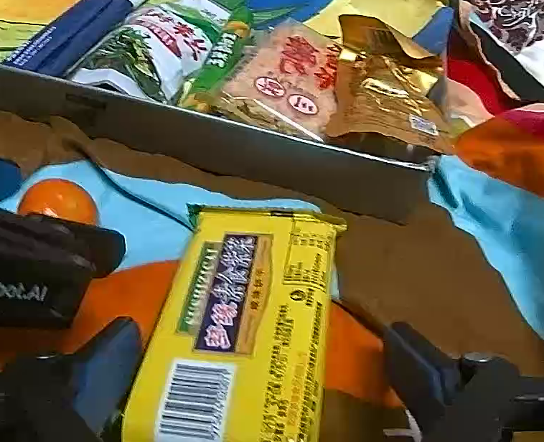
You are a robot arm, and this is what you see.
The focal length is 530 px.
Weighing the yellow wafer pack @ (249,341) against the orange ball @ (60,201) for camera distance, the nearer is the yellow wafer pack.
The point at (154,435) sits 124mm from the camera.
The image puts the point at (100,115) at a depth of 247mm.
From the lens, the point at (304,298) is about 162mm away.
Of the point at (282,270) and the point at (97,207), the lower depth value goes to the point at (282,270).
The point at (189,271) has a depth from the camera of 172mm.
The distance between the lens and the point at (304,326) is 154mm.
